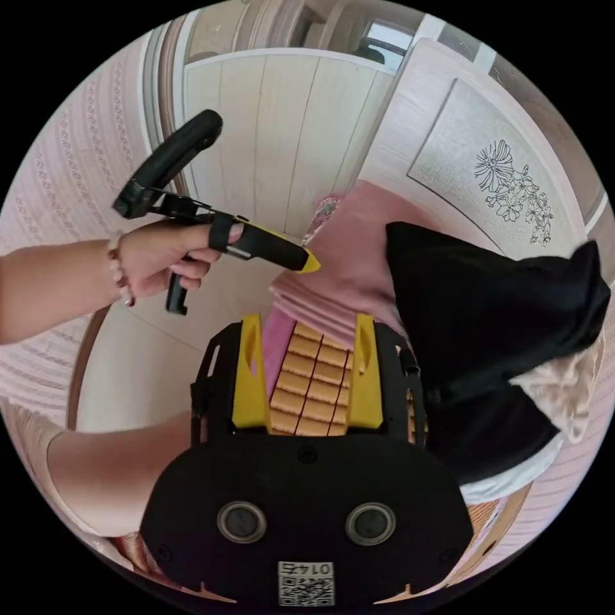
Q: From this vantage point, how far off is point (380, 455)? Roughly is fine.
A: 4 cm
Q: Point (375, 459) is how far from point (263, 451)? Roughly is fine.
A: 3 cm
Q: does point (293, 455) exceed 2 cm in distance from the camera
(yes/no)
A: yes
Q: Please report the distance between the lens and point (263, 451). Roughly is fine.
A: 4 cm
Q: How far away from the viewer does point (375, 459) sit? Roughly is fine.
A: 4 cm
